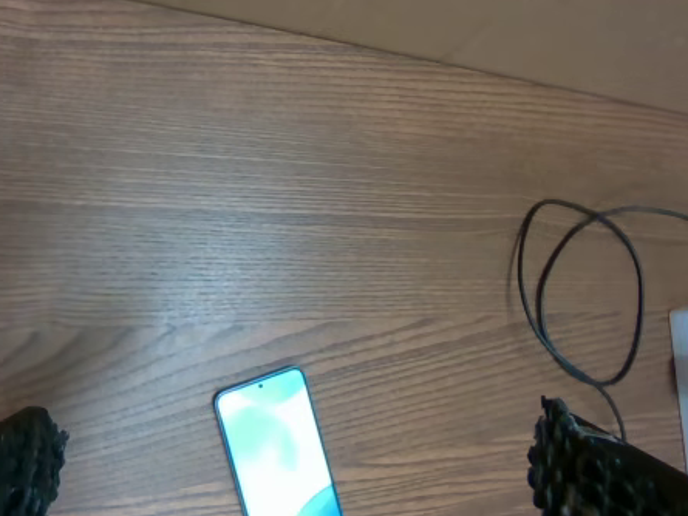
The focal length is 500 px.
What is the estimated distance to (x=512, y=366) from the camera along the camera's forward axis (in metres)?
0.52

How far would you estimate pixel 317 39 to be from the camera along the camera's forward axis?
1.495 ft

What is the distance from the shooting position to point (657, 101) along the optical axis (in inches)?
26.03

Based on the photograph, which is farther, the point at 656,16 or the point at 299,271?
the point at 656,16

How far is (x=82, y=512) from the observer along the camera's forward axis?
1.083 feet

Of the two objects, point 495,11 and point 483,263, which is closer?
point 495,11

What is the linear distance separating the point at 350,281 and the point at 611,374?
34.7cm

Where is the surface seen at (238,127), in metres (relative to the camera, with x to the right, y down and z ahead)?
(-0.088, -0.109, 0.411)

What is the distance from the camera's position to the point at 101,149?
1.177ft

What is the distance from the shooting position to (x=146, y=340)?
1.182 feet

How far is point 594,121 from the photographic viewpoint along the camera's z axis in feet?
2.04

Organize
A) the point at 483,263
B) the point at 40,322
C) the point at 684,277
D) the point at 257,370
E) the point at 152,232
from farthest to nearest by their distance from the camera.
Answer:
the point at 684,277 > the point at 483,263 > the point at 257,370 > the point at 152,232 > the point at 40,322

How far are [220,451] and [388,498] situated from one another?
160 mm

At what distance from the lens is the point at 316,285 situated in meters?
0.43

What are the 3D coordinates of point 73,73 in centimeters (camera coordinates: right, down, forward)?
(-20.1, -13.7, 35.5)

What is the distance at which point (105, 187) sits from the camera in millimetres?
357

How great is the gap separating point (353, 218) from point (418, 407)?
18.2 centimetres

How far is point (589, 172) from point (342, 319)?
0.37 metres

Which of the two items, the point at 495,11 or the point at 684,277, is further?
the point at 684,277

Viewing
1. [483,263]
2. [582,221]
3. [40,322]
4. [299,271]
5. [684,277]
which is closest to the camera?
[40,322]

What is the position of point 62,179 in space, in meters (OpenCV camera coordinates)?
(-0.203, -0.056, 0.344)

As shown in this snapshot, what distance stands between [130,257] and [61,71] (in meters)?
0.15

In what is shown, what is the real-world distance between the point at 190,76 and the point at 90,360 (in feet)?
0.77
